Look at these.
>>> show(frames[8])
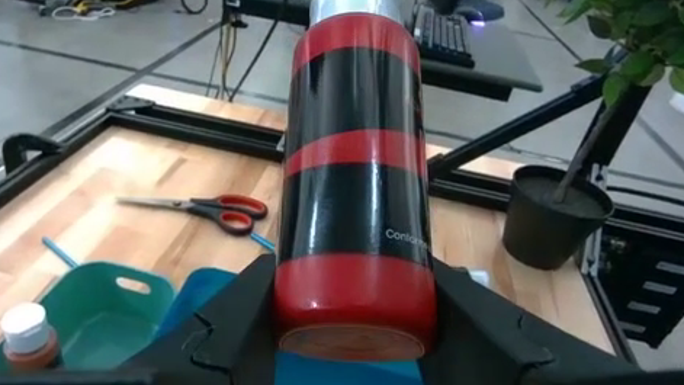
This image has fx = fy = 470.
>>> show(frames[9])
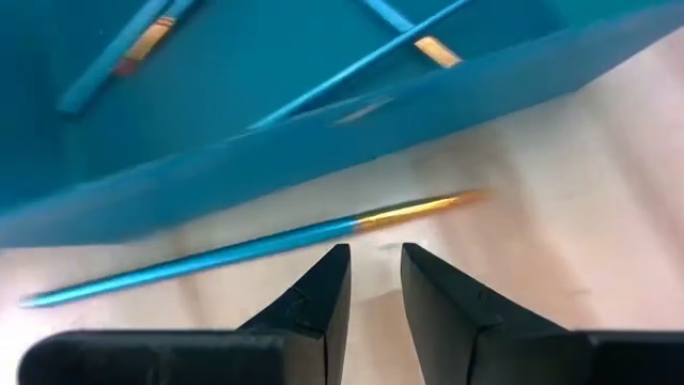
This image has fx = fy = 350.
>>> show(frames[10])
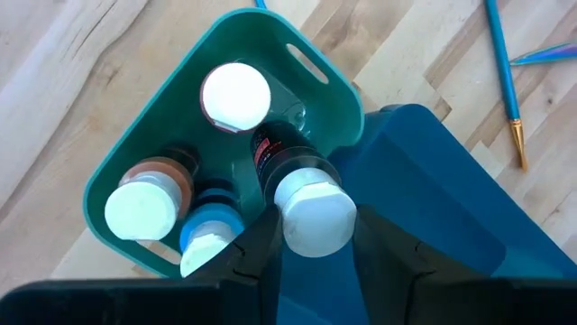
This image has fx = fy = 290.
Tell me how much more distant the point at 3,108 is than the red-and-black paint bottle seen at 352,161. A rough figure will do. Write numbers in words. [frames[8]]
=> Two hundred thirty centimetres.
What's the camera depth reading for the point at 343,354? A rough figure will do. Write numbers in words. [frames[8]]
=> Nine centimetres.
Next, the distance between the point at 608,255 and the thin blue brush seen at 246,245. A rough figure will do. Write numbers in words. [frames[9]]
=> Fifteen centimetres.
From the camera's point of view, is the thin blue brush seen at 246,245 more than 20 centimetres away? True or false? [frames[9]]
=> False.
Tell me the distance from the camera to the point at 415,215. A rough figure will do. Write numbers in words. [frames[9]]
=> Fourteen centimetres.
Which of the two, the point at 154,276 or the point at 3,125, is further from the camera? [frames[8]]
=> The point at 3,125.
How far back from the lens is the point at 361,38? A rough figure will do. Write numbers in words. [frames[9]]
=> Sixteen centimetres.
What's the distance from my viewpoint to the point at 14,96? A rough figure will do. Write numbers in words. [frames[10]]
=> Eighteen centimetres.
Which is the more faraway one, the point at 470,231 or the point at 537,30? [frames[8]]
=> The point at 537,30.
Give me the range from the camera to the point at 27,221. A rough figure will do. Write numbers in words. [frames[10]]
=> Twenty centimetres.
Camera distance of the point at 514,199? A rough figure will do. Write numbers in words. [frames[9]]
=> Fourteen centimetres.
